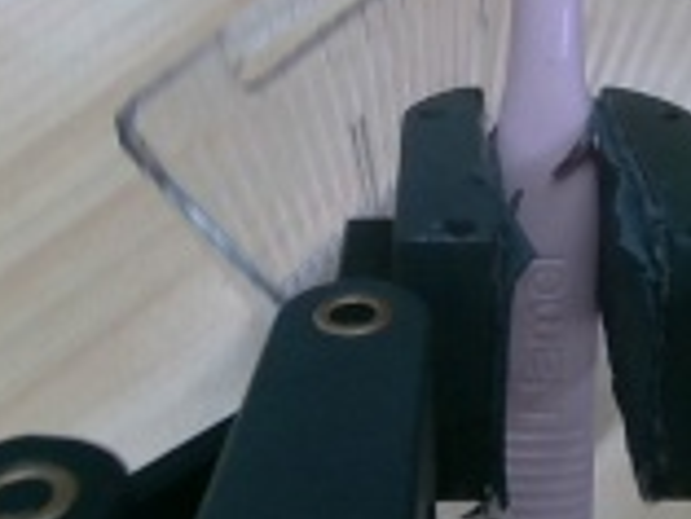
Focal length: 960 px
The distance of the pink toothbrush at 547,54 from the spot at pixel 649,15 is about 134 mm.
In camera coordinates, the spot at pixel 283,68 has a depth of 213 mm.
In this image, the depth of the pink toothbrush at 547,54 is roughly 93 mm.
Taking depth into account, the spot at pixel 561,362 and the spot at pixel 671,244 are 26 mm apart.
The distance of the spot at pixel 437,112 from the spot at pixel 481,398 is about 36 mm.
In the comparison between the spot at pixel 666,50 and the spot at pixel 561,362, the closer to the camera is the spot at pixel 561,362.
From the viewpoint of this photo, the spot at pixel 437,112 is 106 mm away.
